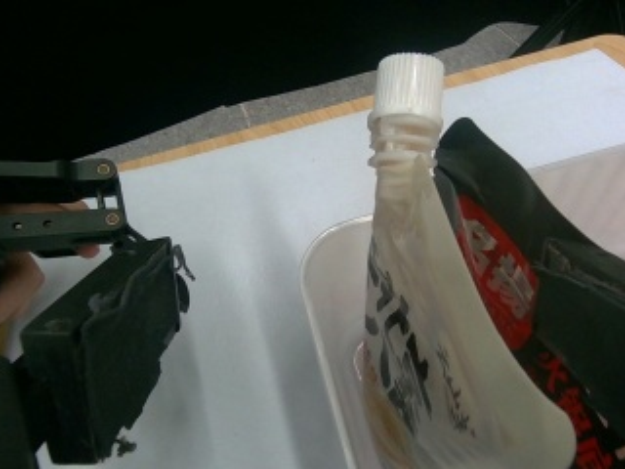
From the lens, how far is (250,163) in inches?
12.99

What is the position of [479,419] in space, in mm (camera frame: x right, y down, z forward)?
(28, 31, 70)

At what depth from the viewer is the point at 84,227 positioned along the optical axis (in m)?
0.169

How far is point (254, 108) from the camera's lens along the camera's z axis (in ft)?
4.106

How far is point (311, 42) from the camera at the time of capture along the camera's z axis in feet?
3.605

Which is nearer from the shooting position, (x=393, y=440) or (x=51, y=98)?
(x=393, y=440)

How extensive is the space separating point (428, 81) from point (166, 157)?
0.993 feet

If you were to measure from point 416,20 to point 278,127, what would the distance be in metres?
0.988

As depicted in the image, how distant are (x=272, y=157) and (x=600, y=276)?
279 millimetres

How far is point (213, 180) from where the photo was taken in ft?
1.060

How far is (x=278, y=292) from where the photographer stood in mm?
259

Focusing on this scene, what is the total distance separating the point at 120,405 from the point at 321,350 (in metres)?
0.081

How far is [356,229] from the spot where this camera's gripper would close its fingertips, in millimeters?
60

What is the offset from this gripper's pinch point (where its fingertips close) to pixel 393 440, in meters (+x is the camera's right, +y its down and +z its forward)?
(0.015, 0.060, 0.024)

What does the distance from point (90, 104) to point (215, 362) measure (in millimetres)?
950

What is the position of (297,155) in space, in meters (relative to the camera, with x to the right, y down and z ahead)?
(-0.011, -0.061, 0.329)

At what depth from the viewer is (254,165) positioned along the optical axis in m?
0.329

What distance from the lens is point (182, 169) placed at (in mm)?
334

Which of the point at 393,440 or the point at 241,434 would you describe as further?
the point at 241,434

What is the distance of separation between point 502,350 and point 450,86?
347 mm

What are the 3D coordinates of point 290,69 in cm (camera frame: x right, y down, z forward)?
(-6.0, -44.6, 114.4)

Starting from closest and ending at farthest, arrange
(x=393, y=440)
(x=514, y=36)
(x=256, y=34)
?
(x=393, y=440)
(x=256, y=34)
(x=514, y=36)

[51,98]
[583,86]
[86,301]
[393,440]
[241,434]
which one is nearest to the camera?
[86,301]

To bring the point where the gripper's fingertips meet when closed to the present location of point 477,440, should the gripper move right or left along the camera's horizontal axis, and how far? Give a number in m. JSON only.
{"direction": "right", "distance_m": 0.018}

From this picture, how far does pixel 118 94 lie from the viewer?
3.261 ft

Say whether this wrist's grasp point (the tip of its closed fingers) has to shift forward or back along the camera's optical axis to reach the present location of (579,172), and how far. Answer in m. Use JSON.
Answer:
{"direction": "forward", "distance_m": 0.071}

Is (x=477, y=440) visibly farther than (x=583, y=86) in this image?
No
